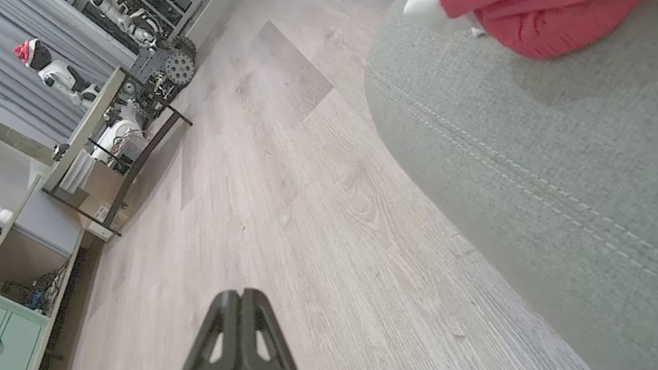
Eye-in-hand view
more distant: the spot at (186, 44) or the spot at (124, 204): the spot at (186, 44)
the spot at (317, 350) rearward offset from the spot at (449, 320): 0.13m
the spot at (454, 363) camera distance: 0.60m
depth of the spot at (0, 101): 3.09m
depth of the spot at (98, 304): 1.90m
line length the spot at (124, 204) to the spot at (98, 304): 0.70m
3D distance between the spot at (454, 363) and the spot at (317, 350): 0.26m
